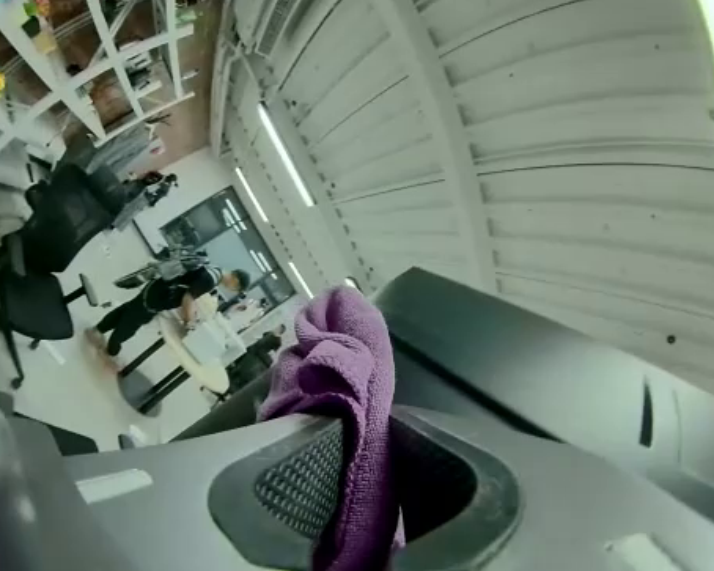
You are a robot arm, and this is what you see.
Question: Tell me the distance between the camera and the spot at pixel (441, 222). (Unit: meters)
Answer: Maybe 1.75 m.

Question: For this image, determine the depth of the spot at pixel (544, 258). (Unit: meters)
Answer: Looks like 1.23 m.

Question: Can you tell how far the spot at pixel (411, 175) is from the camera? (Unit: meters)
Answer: Estimated at 1.70 m.

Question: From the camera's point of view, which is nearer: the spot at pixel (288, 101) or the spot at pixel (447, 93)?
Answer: The spot at pixel (447, 93) is in front.

